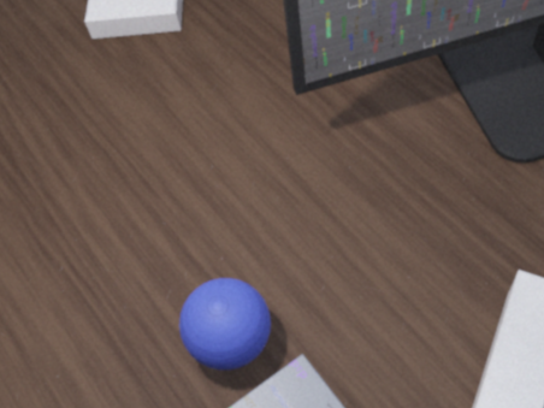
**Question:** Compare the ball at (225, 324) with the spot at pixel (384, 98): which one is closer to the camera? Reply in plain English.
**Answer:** The ball at (225, 324) is nearer the lens.

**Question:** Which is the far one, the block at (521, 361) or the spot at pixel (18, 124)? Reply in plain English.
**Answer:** My answer is the spot at pixel (18, 124).

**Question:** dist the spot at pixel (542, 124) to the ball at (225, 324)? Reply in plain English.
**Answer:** About 33.4 cm.

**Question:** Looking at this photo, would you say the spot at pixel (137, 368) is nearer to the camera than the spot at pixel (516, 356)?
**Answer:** Nope

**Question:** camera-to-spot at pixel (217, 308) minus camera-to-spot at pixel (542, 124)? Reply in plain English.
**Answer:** Estimated -12.3 cm.

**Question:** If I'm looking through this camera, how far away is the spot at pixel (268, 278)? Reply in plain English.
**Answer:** 56.1 cm.

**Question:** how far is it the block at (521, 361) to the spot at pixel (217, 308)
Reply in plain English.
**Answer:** Somewhere around 20.8 cm.

